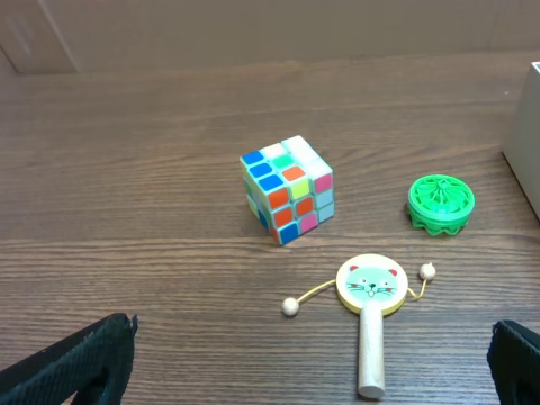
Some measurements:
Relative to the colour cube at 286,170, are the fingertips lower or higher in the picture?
lower

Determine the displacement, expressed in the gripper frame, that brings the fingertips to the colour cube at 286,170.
left 0.021 m / down 0.028 m / forward 0.192 m

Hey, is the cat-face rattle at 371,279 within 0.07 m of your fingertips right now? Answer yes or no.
no

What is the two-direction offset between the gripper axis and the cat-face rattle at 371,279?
right 0.041 m / down 0.090 m

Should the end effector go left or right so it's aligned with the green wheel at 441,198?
right

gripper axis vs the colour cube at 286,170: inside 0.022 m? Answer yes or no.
no

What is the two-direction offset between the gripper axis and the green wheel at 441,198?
right 0.103 m / down 0.054 m

